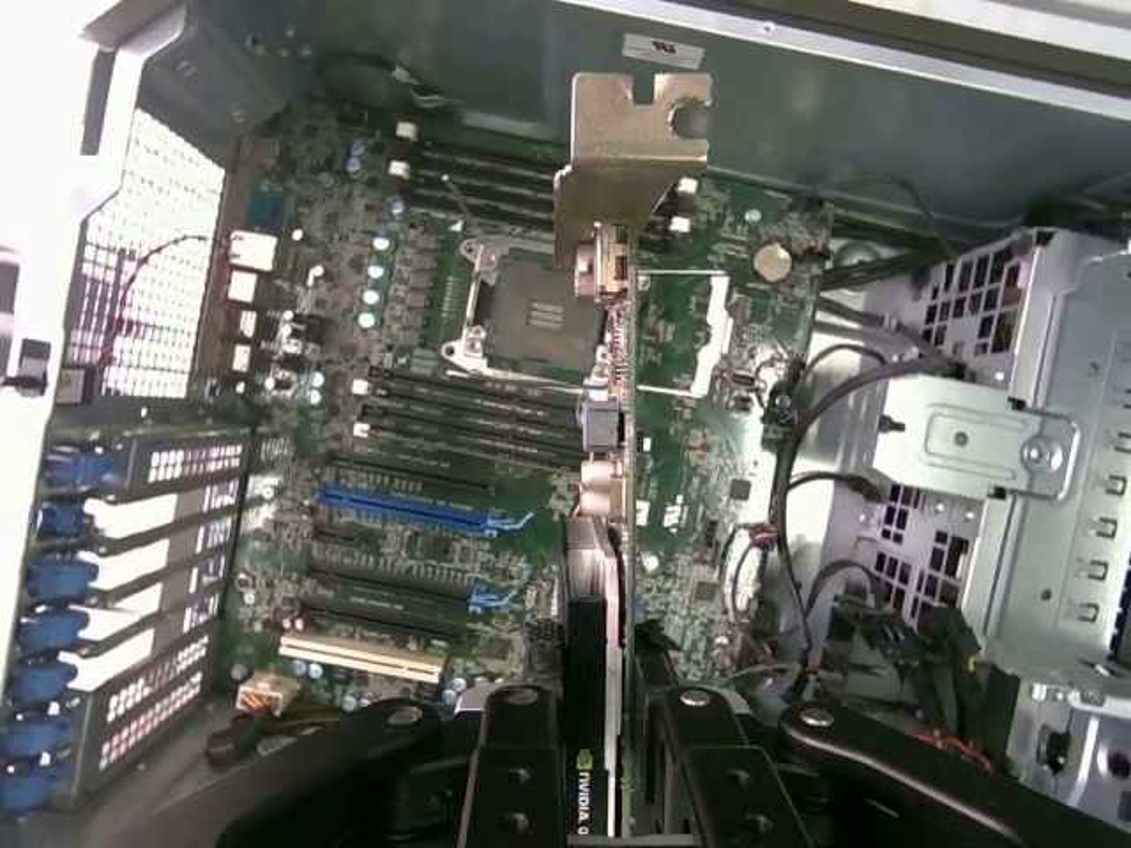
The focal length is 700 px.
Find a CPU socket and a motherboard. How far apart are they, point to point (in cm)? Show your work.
CPU socket: pixel (527, 331), depth: about 37.3 cm
Motherboard: pixel (426, 361), depth: about 37.4 cm
Difference in the image plane: about 5.6 cm
Depth difference = 37.4 - 37.3 = 0.1 cm
Total distance = sqrt(difference in the image plane^2 + depth difference^2) = sqrt(5.6^2 + 0.1^2) = 5.6 cm
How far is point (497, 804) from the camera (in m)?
0.076
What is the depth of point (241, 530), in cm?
37.8
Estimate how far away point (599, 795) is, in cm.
12.7
